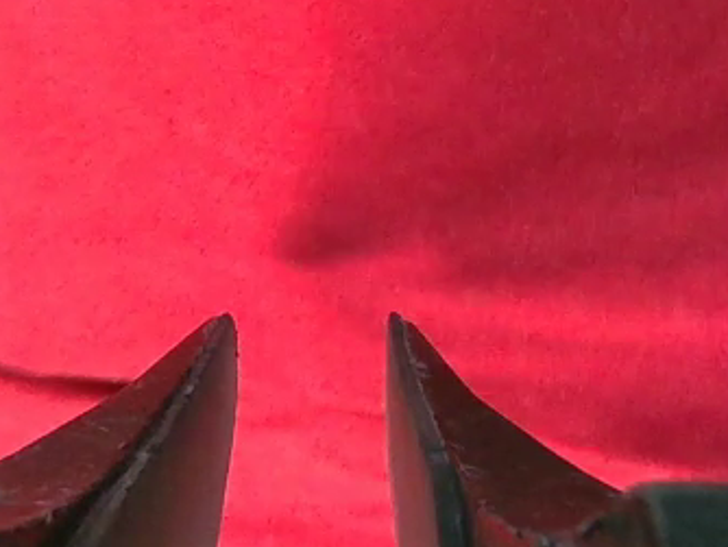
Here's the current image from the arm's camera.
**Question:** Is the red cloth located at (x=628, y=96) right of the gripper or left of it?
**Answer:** right

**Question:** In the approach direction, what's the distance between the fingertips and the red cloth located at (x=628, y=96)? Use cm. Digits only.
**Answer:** 2.2

